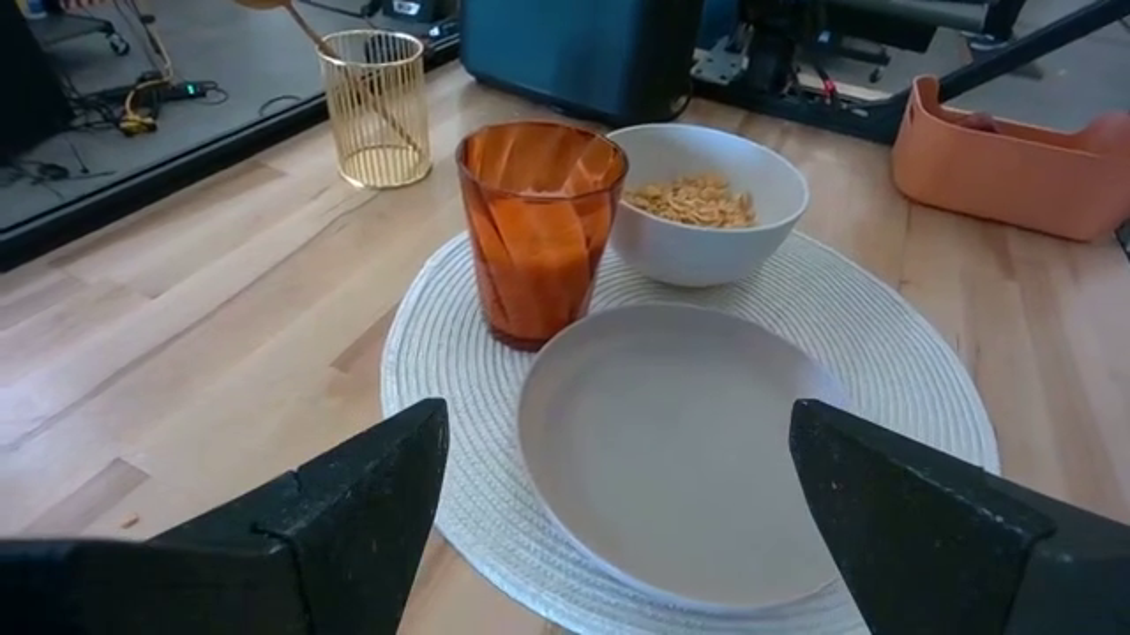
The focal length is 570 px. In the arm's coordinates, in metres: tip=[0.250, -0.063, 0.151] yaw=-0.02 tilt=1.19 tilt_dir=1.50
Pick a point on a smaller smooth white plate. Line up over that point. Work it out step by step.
Smaller smooth white plate: pixel (664, 387)
Spot straight below the gripper: below the image
Gap right in the image: about 0.064 m
Gap up in the image: about 0.151 m
Image right, in the arm's axes = (cos(yaw), sin(yaw)) = (cos(-0.02), sin(-0.02)) = (1.000, -0.020)
Image up, in the arm's axes = (-sin(yaw), cos(yaw)) = (0.020, 1.000)
Move = gap right * image right + gap up * image up = 0.064 * (1.000, -0.020) + 0.151 * (0.020, 1.000) = (0.067, 0.150) m
Target = tip + move = (0.250, -0.063) + (0.067, 0.150) = (0.317, 0.087) m
Length of the move = sqrt(0.067^2 + 0.150^2) = 0.164 m
Lined up to begin with (within 0.02 m)? 0.164 >= 0.02, so no
